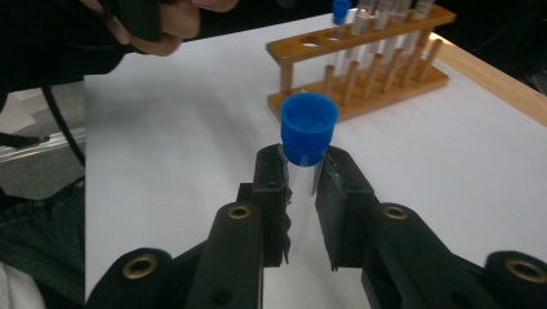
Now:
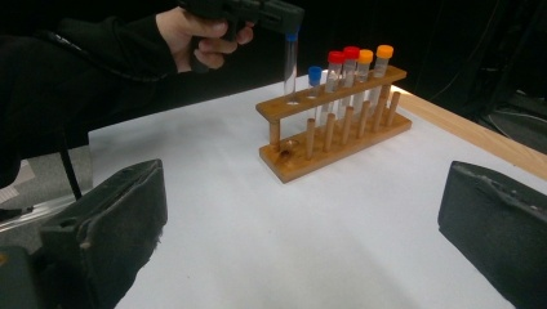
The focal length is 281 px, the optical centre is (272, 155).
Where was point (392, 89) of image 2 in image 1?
[432, 36]
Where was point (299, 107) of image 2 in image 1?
[318, 50]
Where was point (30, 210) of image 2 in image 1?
[47, 139]
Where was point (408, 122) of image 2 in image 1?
[444, 78]
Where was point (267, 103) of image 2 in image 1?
[279, 43]
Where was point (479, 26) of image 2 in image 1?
out of view
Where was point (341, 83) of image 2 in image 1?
[372, 23]
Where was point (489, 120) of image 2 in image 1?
[533, 81]
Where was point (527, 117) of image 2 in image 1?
out of view
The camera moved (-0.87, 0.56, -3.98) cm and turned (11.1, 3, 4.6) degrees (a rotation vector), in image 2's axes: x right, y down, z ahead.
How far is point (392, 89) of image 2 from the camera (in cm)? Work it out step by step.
Same point in image 1: (432, 36)
Lens distortion: small
With the camera's turn undone = (432, 36) rotated by (-11.1, -3, -4.6) degrees = (397, 88)
Disparity in x = 397 - 392 = 5 px, too small to triangulate
Estimated depth: about 59.4 cm
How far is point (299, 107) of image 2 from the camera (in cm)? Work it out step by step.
Same point in image 1: (318, 50)
Lens distortion: small
With the camera's turn undone = (318, 50) rotated by (-11.1, -3, -4.6) degrees = (295, 106)
Disparity in x = 295 - 299 = -4 px, too small to triangulate
Estimated depth: about 34.4 cm
